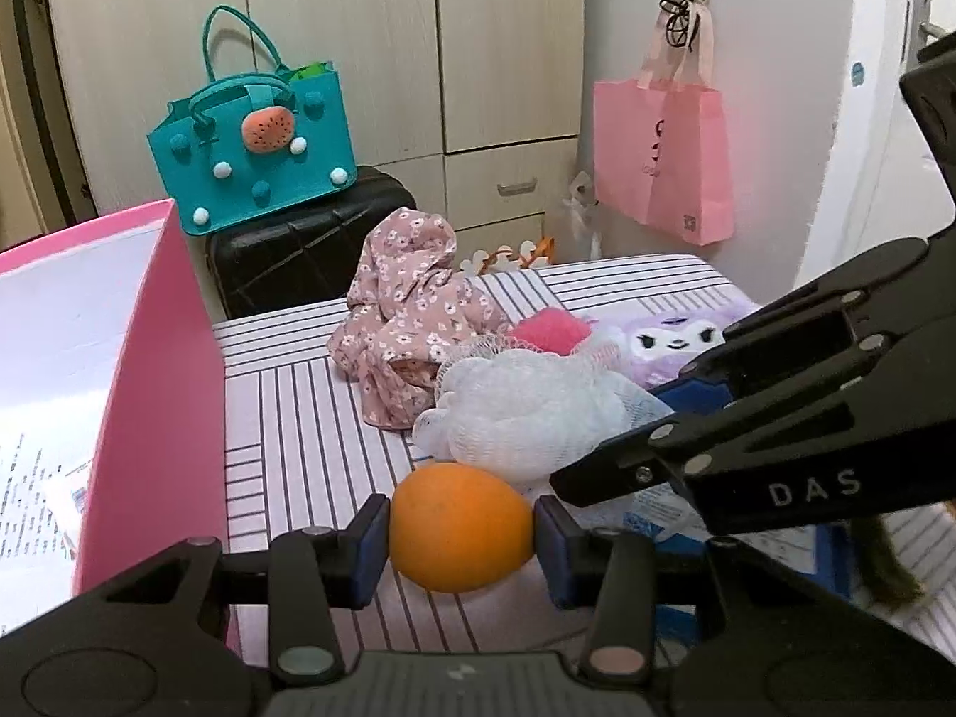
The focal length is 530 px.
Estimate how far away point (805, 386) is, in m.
0.103
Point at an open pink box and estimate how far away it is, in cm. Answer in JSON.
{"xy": [168, 400], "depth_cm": 17.8}
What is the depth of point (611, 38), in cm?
92.5
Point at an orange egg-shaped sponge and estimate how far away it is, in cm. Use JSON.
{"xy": [459, 524], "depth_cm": 14.0}
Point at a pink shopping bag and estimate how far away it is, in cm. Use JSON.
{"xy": [665, 151], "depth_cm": 80.9}
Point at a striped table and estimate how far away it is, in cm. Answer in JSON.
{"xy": [296, 428], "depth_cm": 26.8}
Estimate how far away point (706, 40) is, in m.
0.677
